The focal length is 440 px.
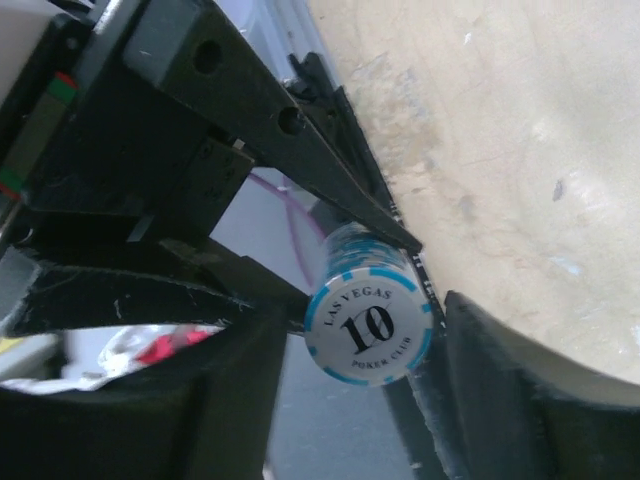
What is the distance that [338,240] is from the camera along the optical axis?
0.177 m

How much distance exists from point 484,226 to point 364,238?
7.89 inches

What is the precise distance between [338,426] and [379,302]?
16.75 inches

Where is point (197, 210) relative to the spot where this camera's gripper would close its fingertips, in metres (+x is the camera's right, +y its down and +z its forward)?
(-0.060, -0.039, 0.024)

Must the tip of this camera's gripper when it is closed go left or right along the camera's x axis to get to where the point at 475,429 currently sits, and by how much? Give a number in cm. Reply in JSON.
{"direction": "right", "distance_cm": 2.4}

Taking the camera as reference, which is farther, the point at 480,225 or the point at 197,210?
the point at 480,225

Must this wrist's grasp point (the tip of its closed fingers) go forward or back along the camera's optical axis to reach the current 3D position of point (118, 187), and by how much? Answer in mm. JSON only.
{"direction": "back", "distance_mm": 19}

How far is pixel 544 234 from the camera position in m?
0.289

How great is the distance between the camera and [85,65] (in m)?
0.102

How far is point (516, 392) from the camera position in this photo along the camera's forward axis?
2.86 inches

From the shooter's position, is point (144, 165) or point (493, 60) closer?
point (144, 165)

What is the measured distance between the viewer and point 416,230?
0.396m

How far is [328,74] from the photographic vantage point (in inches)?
19.55

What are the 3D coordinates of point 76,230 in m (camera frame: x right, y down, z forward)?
(-0.071, -0.003, 0.134)

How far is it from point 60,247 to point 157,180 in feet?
0.106

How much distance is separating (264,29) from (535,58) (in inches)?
17.14

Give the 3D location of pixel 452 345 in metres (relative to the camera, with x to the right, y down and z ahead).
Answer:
(0.041, 0.033, 0.130)

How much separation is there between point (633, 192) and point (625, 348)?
0.096 m

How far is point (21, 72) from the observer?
0.332 feet

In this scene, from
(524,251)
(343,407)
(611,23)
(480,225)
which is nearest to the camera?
(611,23)

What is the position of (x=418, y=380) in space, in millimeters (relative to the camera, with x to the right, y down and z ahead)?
(92, 130, 393)

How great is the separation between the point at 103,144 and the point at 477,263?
0.292m

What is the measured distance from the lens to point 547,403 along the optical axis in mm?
60

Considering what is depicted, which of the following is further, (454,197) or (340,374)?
(454,197)

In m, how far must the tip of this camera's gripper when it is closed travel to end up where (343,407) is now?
0.389

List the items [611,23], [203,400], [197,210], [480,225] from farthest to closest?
[480,225]
[611,23]
[197,210]
[203,400]

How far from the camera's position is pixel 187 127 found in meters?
0.136
